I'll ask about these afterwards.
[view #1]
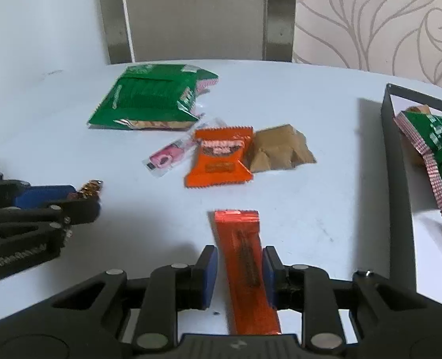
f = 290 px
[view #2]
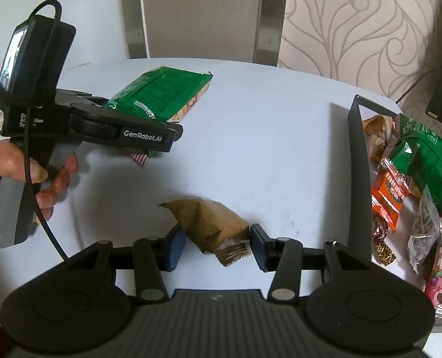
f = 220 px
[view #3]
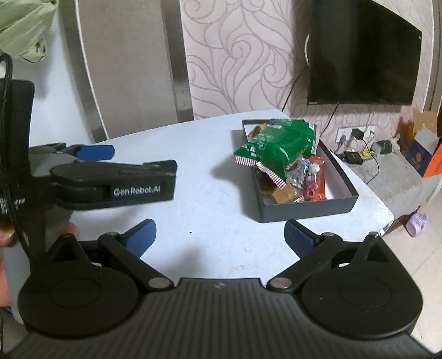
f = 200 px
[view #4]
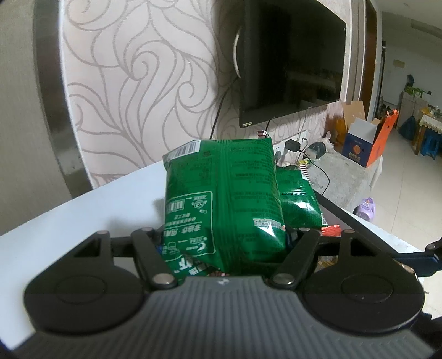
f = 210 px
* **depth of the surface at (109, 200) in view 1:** 250 mm
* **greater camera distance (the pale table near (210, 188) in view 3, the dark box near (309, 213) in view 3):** the pale table
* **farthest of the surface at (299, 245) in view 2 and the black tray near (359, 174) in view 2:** the black tray near (359, 174) in view 2
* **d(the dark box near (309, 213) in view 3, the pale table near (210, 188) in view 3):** 189 mm
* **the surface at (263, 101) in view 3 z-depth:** 798 mm
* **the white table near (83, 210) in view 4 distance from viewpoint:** 291 mm
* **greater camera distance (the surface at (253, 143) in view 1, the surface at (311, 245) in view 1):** the surface at (253, 143) in view 1
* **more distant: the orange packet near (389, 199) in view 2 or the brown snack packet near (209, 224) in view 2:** the orange packet
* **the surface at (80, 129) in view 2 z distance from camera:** 119 mm
